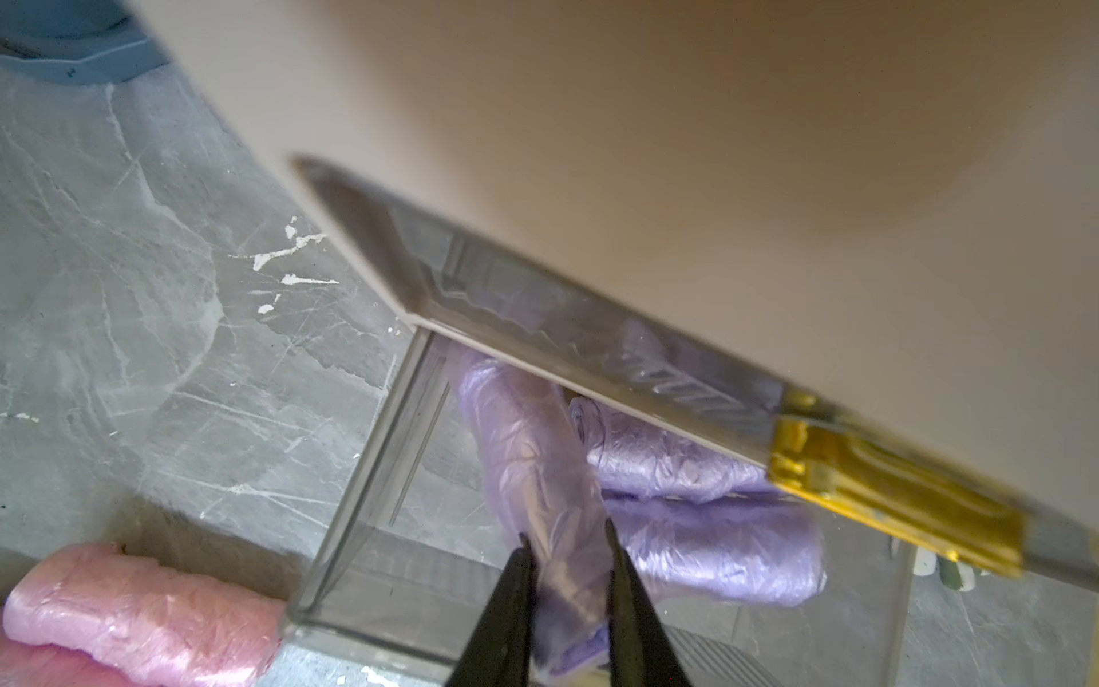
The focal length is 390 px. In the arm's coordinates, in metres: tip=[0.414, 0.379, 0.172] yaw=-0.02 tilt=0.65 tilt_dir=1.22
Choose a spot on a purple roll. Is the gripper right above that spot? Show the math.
Purple roll: at (673, 540)
Going straight down, the gripper lands at: (561, 565)
Offset right in the image ≈ 0.061 m
Offset up in the image ≈ -0.015 m (as if seen from straight overhead; perspective puts the point's pixel above the landing spot)
Image right, in the arm's axes = (cos(yaw), sin(yaw)) = (cos(-0.02), sin(-0.02)) = (1.000, -0.020)
Image up, in the arm's axes = (-sin(yaw), cos(yaw)) = (0.020, 1.000)
Move = offset right × image right + offset up × image up = 0.061 × (1.000, -0.020) + (-0.015) × (0.020, 1.000) = (0.061, -0.016) m
New position = tip + move = (0.414, 0.379) + (0.061, -0.016) = (0.475, 0.363) m
Length of the move = √(0.061² + (-0.016)²) = 0.063 m
Lined up (within 0.02 m)? 0.063 ≥ 0.02, so no
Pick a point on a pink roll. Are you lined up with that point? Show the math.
Pink roll: at (185, 631)
Going straight down, the gripper lands at: (561, 565)
Offset right in the image ≈ -0.126 m
Offset up in the image ≈ -0.044 m
Image right, in the arm's axes = (cos(yaw), sin(yaw)) = (cos(-0.02), sin(-0.02)) = (1.000, -0.020)
Image up, in the arm's axes = (-sin(yaw), cos(yaw)) = (0.020, 1.000)
Move = offset right × image right + offset up × image up = -0.126 × (1.000, -0.020) + (-0.044) × (0.020, 1.000) = (-0.127, -0.041) m
New position = tip + move = (0.414, 0.379) + (-0.127, -0.041) = (0.287, 0.338) m
Length of the move = √((-0.127)² + (-0.041)²) = 0.133 m
Lined up (within 0.02 m)? 0.133 ≥ 0.02, so no
